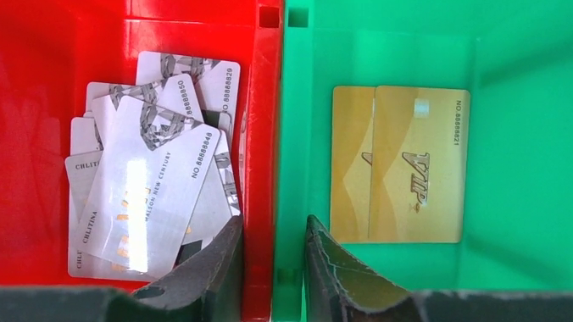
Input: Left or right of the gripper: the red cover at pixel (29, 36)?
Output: left
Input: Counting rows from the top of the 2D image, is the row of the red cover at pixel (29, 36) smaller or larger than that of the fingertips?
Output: smaller
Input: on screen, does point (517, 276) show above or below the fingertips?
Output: below
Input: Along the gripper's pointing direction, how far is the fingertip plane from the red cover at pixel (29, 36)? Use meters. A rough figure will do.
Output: 0.06
